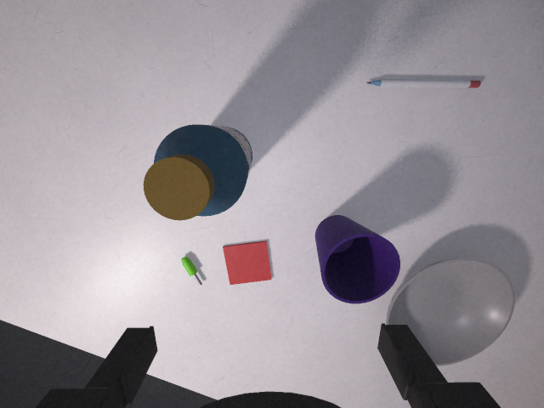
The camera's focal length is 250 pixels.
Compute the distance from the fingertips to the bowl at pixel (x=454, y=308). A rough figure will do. 13 inches.
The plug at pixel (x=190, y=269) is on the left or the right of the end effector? Left.
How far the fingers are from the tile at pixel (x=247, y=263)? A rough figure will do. 7 inches.
